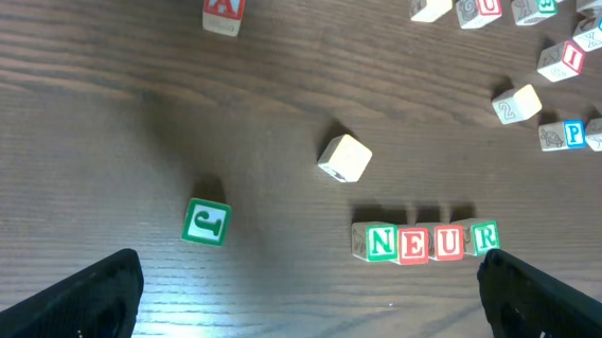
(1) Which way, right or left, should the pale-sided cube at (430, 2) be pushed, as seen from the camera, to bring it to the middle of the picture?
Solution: Left
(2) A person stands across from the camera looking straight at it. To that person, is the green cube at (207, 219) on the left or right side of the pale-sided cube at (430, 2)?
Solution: Right
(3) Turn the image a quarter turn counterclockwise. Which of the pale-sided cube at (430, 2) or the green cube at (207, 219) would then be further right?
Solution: The green cube
